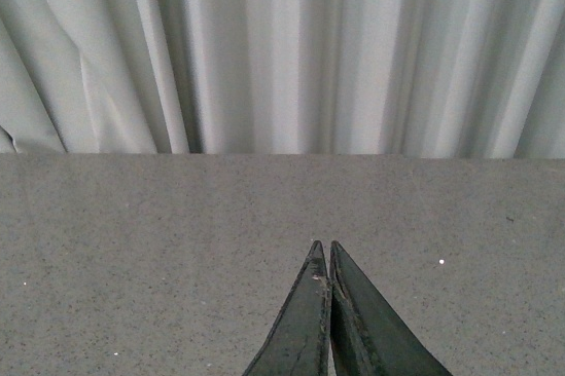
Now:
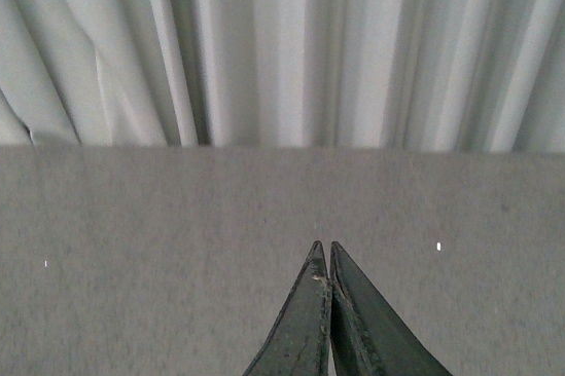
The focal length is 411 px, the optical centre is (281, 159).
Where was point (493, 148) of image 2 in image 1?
[495, 154]
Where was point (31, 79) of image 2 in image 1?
[13, 85]
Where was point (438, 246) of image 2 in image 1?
[441, 261]
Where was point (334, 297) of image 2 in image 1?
on the gripper
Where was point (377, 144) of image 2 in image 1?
[375, 151]
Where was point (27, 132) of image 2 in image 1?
[9, 140]
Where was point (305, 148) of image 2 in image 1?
[300, 155]
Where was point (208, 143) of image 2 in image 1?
[199, 150]
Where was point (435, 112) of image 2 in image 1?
[435, 117]
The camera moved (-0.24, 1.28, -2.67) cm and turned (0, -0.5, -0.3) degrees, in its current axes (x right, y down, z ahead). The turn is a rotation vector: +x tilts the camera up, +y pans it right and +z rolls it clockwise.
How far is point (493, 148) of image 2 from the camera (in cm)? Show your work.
Match in image 1: (495, 154)
Lens distortion: small
Without the rotation = (495, 154) rotated by (0, 0.5, 0.3) degrees = (500, 155)
Disparity in x = 500 - 493 = 7 px, too small to triangulate
Depth by eye ~ 70.1 cm
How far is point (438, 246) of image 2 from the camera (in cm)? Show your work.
Match in image 1: (441, 261)
Lens distortion: small
Without the rotation = (441, 261) rotated by (0, 0.5, 0.3) degrees = (445, 262)
Disparity in y = 262 - 246 = 16 px
Pixels from centre = 262 - 159 = 103 px
Depth = (focal length * move down - pixels from centre * move ahead) / disparity = (411 * 1.28 - 103 * (-2.67)) / 16 = (526.08 - (-275.01)) / 16 = 801.09 / 16 = 50.1 cm
